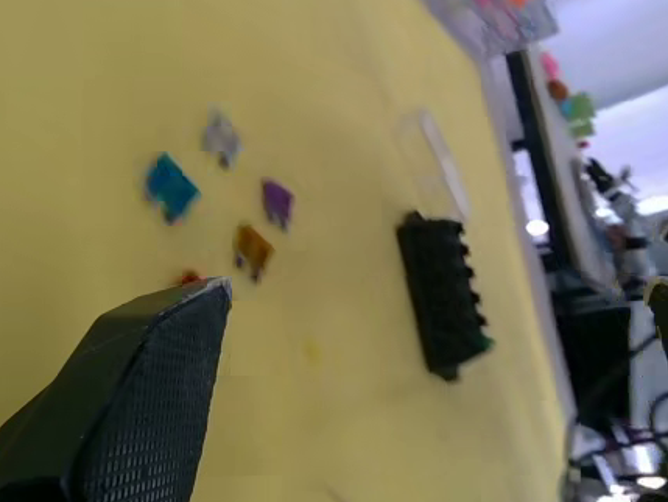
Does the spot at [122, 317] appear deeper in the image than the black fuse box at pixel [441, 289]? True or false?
False
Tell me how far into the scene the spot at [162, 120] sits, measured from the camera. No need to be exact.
I'd say 204 millimetres.
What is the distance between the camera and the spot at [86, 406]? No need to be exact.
It's roughly 65 millimetres from the lens.
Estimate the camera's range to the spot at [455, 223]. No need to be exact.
Maybe 390 millimetres.
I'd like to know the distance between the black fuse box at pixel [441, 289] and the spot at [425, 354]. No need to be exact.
Roughly 41 millimetres.
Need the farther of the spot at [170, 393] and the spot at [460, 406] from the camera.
It's the spot at [460, 406].
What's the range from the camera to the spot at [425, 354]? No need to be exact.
It's roughly 359 millimetres from the lens.
